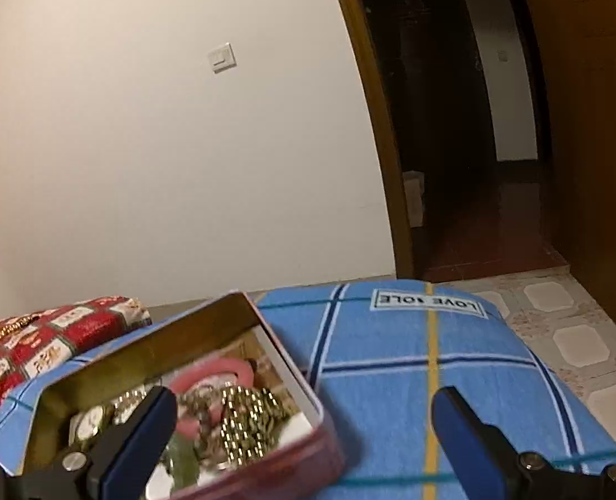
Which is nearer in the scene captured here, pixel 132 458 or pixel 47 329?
pixel 132 458

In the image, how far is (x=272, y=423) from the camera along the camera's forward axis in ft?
0.607

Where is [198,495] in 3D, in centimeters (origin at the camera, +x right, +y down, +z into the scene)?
(-4.8, 10.5, 11.5)

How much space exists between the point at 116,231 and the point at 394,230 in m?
1.224

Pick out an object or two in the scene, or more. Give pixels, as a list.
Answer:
- tiled floor (606, 362)

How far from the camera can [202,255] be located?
1418mm

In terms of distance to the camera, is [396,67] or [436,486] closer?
[436,486]

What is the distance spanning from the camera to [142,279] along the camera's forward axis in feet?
4.956

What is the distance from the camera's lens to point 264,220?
52.05 inches

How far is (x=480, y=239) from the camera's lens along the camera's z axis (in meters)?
1.677

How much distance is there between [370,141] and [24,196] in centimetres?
176.9

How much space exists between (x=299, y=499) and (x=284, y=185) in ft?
3.858

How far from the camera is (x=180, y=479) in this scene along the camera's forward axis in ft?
0.460

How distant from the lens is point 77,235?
144.4cm

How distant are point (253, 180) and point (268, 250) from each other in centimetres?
29.1

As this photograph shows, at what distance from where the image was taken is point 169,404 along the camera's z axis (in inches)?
3.65

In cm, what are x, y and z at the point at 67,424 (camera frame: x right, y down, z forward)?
(-20.9, 14.3, 21.2)

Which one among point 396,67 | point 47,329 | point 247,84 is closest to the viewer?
point 47,329
